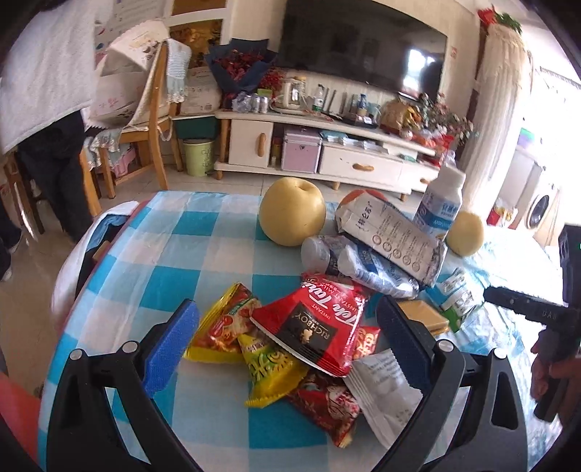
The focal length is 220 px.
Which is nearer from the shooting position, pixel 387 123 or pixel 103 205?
pixel 103 205

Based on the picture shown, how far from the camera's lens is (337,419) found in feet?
0.35

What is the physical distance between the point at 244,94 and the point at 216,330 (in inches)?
51.01

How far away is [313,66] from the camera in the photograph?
1.13 meters

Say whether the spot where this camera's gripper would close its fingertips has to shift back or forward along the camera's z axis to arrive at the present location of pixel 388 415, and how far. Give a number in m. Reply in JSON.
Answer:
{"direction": "back", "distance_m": 0.029}

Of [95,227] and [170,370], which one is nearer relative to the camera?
[170,370]

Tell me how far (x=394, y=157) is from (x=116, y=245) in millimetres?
1501

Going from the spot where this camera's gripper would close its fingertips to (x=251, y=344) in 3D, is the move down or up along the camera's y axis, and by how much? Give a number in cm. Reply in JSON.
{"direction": "down", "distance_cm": 3.9}

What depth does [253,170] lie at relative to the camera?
4.318 feet

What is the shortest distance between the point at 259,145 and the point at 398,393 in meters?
1.31

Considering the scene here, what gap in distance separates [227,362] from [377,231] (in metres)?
0.20

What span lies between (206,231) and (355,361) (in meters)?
0.23

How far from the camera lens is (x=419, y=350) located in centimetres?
6.4

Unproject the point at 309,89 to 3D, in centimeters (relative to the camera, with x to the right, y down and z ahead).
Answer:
(15.5, -99.8, 126.2)

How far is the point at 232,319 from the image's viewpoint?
15.3 cm

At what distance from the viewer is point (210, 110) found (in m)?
1.17

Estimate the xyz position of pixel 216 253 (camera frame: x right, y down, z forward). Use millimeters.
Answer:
(-81, 19, 249)

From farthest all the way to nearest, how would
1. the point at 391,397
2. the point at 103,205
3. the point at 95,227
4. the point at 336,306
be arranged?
the point at 103,205 → the point at 95,227 → the point at 336,306 → the point at 391,397

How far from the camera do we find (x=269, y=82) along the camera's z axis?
116.5 cm

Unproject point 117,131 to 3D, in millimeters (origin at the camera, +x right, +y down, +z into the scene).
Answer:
(-935, -580, 856)

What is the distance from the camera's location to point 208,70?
105.9 cm

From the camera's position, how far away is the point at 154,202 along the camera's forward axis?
0.31 metres

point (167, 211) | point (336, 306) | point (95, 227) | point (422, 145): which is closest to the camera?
point (336, 306)

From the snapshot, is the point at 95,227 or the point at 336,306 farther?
the point at 95,227

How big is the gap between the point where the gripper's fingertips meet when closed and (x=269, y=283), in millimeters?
97

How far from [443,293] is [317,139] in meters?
1.17

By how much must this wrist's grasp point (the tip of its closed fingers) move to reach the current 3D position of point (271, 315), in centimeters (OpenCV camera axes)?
(-1.1, 2.1, 2.1)
